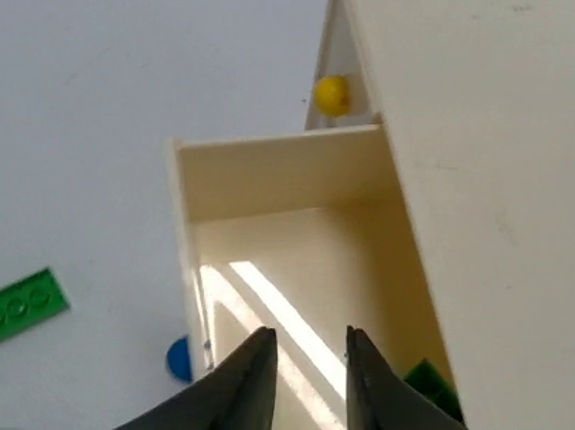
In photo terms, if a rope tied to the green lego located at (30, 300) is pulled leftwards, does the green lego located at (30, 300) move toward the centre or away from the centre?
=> Away from the centre.
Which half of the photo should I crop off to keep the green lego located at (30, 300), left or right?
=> Right.
